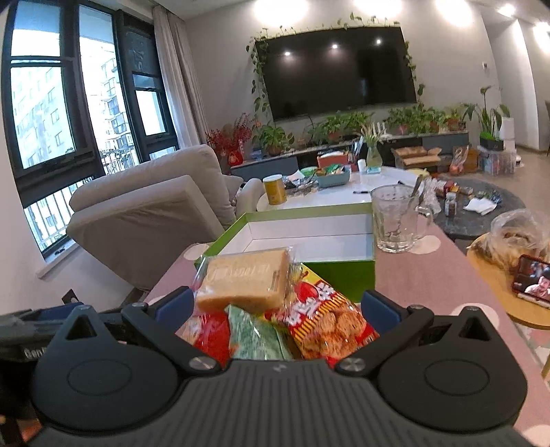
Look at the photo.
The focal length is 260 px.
How far off is point (318,291) from whoever took this picture?
About 0.26 metres from the camera.
Let me know the depth of the red-yellow cracker bag at (327,323).
0.22 metres, roughly.
Would the green pack at (254,339) be more than 0.5 metres from the camera in this shot? (yes/no)
No.
Length of the straight line joining the red-yellow cracker bag at (327,323) and the green pack at (254,339)?
About 0.07 metres.
